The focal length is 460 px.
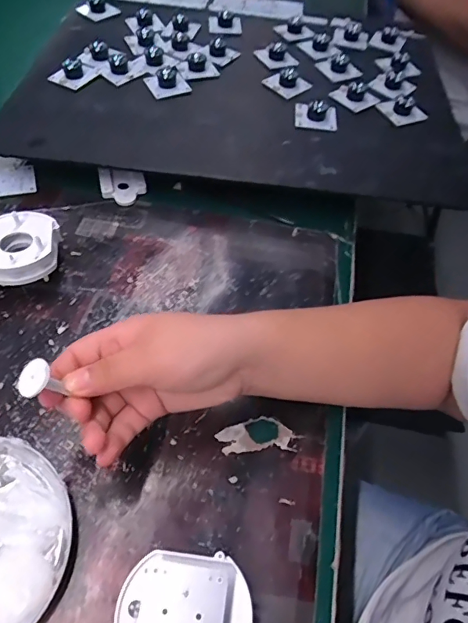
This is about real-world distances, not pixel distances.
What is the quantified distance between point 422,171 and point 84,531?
1.405 feet

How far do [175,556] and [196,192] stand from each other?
0.330m

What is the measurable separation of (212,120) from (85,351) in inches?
12.61

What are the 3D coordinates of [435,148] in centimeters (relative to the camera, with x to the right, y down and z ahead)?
(21.0, -17.0, 48.0)

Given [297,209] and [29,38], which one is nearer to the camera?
[297,209]

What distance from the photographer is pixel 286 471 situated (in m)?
0.317

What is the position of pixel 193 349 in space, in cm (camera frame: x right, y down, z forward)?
(-2.3, 2.2, 26.1)

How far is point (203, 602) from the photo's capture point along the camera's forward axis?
234 mm

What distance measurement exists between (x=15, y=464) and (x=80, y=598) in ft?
0.308

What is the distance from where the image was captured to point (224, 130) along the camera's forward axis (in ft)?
1.572

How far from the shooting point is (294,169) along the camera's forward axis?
0.455 m

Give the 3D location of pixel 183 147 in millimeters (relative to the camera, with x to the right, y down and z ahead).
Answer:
(-50, -163, 456)

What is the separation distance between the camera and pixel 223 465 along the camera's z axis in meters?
0.315

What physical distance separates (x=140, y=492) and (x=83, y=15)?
2.018ft

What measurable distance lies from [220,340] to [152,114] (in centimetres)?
32.6

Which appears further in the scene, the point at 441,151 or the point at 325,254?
the point at 441,151

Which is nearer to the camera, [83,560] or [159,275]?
[83,560]

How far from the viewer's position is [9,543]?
0.898 feet

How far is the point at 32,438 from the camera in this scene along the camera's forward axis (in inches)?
12.51

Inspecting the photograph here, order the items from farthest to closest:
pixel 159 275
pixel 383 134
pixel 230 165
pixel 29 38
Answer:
pixel 29 38 > pixel 383 134 > pixel 230 165 > pixel 159 275

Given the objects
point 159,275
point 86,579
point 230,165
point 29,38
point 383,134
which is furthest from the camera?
point 29,38

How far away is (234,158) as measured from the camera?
1.498 ft

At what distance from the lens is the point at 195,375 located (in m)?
0.262
